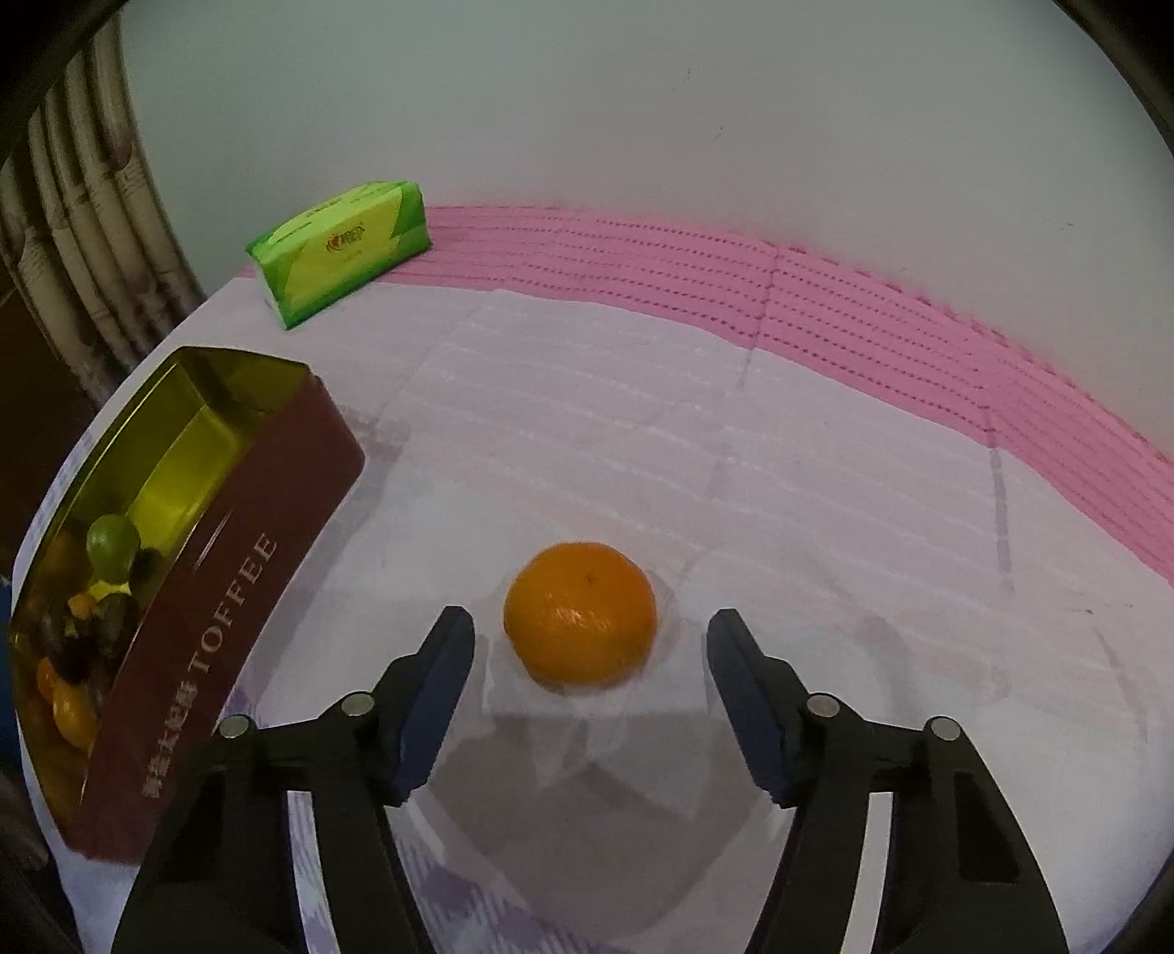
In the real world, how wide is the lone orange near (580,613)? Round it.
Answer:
4 cm
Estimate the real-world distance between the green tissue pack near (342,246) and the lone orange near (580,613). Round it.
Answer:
31 cm
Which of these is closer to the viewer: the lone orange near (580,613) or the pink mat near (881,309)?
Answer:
the lone orange
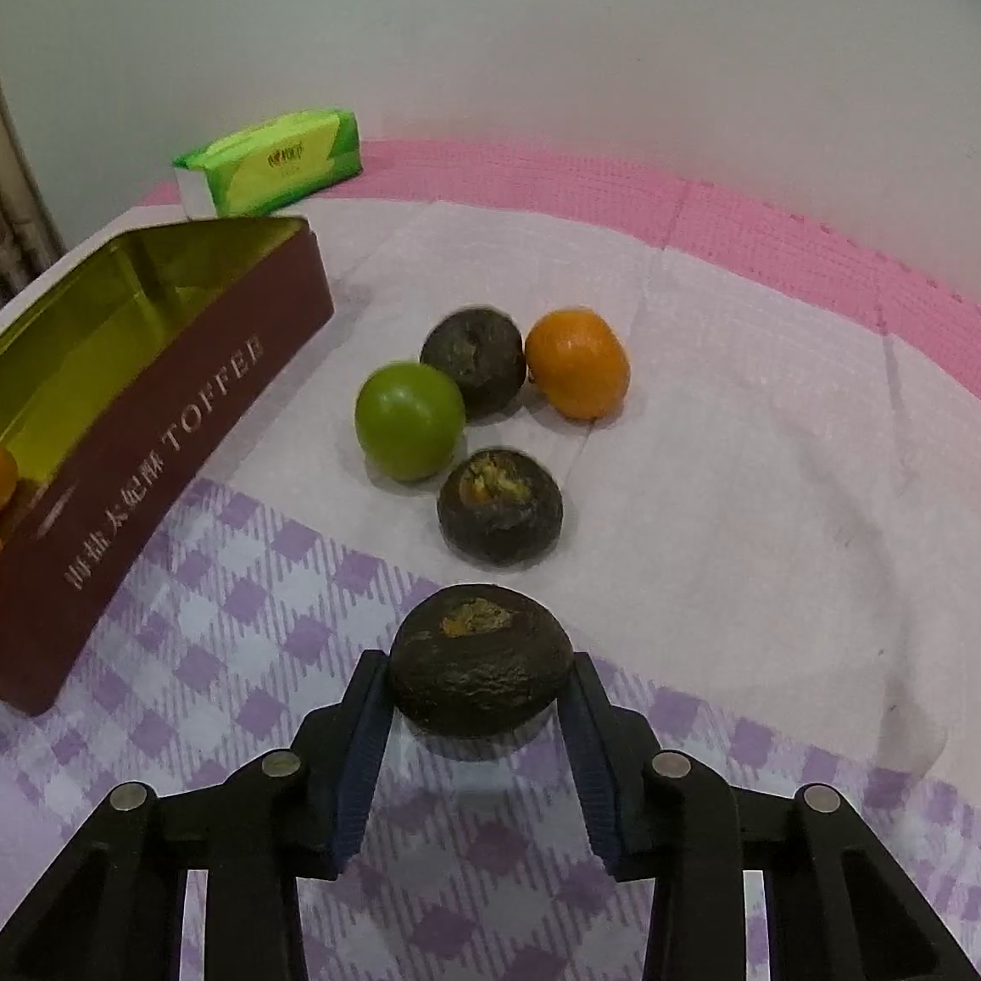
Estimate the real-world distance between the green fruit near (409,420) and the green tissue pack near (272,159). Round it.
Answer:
31 cm
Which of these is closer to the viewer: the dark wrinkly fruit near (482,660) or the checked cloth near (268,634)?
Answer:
the dark wrinkly fruit
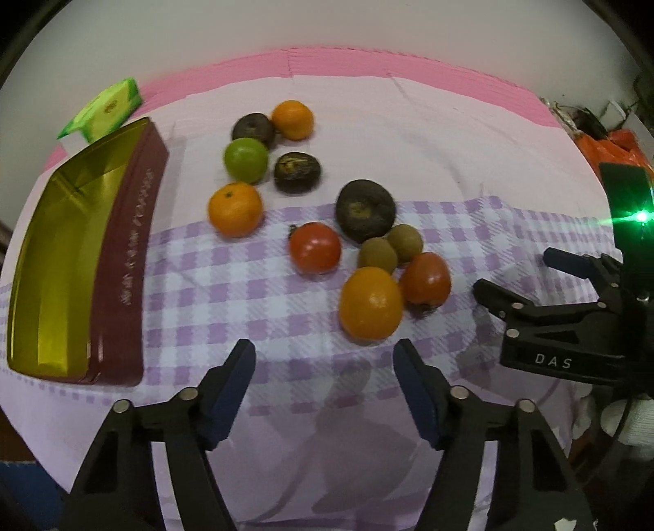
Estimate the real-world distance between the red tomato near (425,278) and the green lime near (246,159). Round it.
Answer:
15 cm
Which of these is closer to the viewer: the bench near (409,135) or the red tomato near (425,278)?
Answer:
the red tomato
